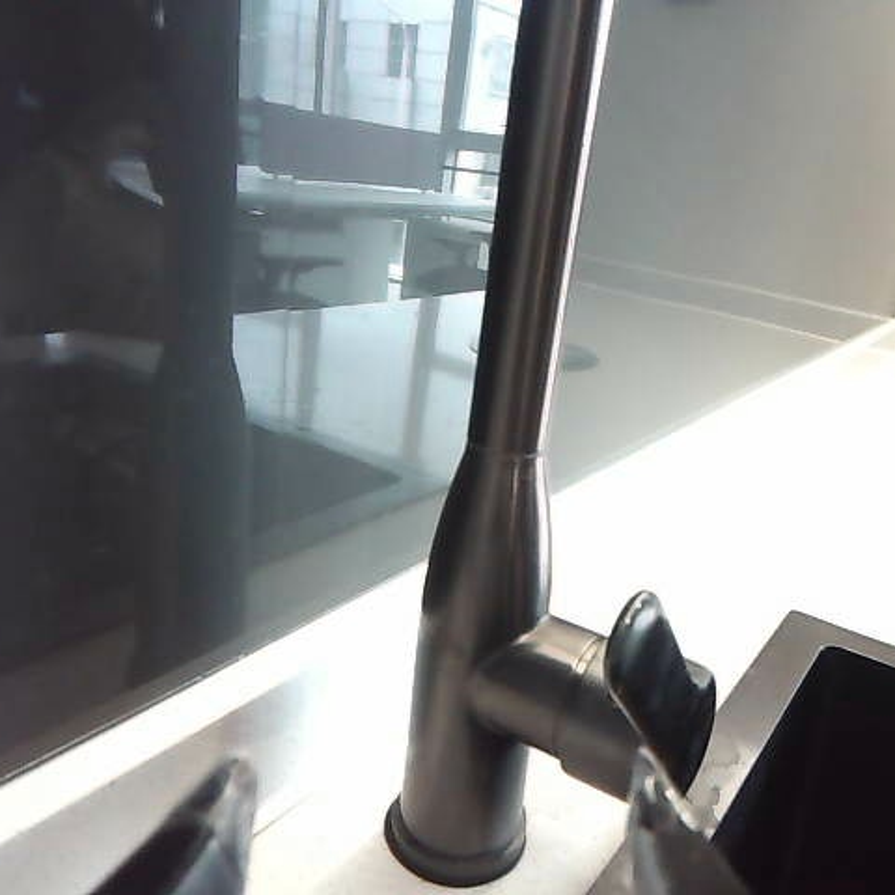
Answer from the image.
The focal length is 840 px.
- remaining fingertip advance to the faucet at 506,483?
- About 14.7 cm along the axis.
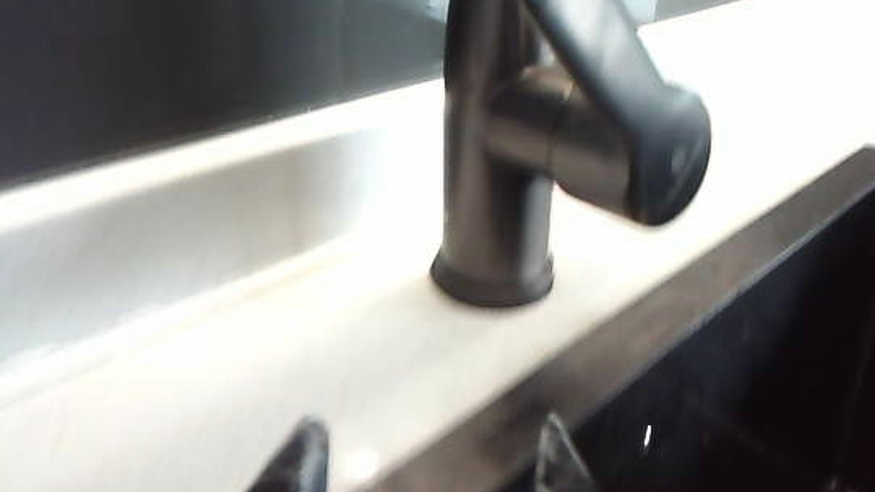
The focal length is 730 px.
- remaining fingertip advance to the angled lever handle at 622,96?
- About 10.5 cm along the axis.
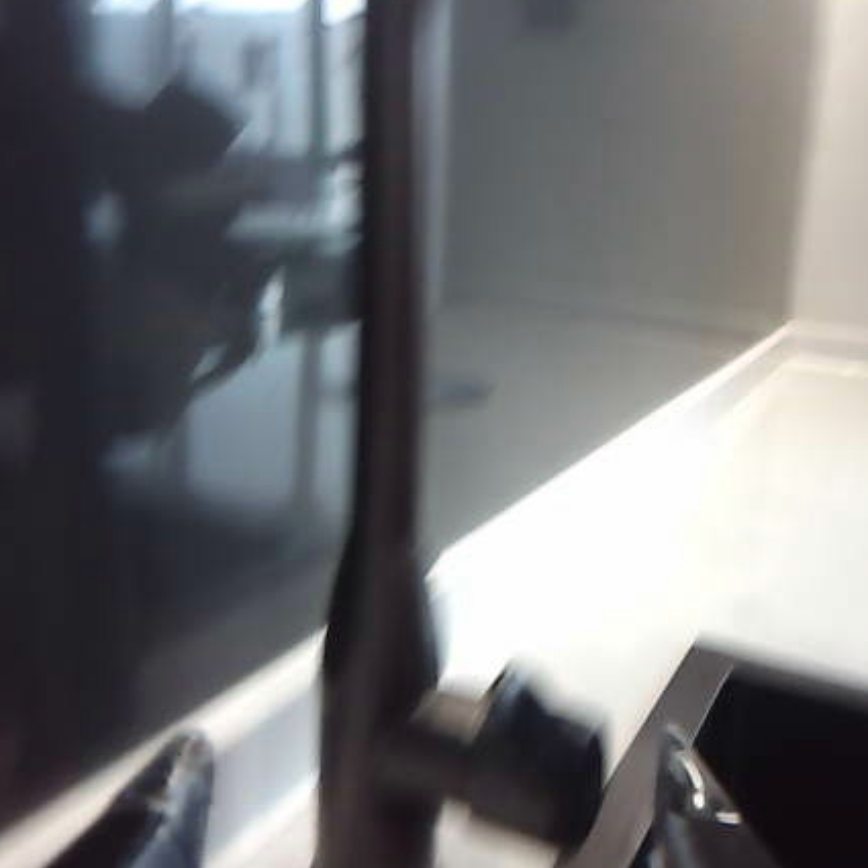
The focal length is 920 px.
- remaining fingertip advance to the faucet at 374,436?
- About 17.4 cm along the axis.
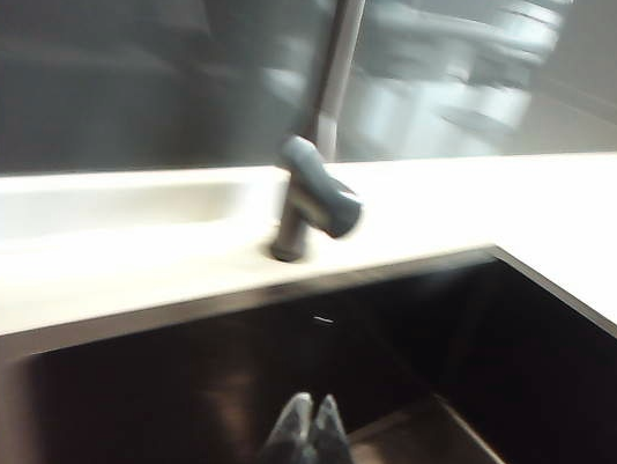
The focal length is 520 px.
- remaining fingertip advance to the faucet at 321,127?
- About 36.3 cm along the axis.
